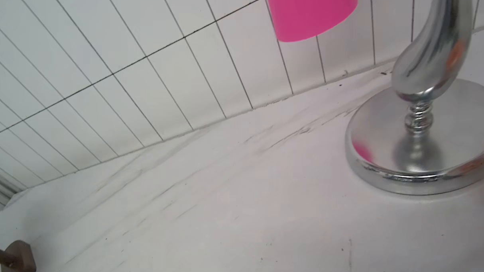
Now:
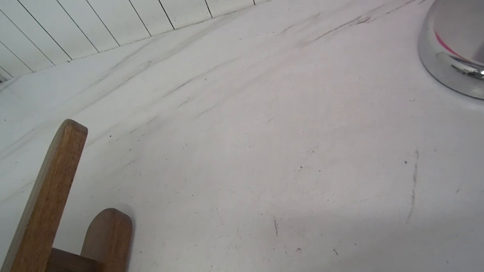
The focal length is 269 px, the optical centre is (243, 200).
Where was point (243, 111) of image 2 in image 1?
[215, 211]
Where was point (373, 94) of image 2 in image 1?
[315, 192]
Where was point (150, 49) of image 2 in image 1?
[142, 159]
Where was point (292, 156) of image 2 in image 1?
[254, 249]
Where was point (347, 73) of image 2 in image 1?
[295, 175]
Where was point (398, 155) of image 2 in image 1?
[337, 244]
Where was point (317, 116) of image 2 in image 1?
[273, 212]
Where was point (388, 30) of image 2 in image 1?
[324, 138]
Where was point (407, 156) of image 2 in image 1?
[343, 244]
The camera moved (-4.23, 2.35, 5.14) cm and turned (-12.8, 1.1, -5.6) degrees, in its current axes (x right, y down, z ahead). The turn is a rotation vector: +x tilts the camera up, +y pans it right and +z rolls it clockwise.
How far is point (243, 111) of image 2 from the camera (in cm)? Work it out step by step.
Match in image 1: (215, 211)
Lens distortion: small, but non-square pixels can throw off triangulation
Estimated depth: about 31.0 cm
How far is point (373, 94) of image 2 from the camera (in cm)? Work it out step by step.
Match in image 1: (315, 192)
Lens distortion: small, but non-square pixels can throw off triangulation
Estimated depth: about 25.9 cm
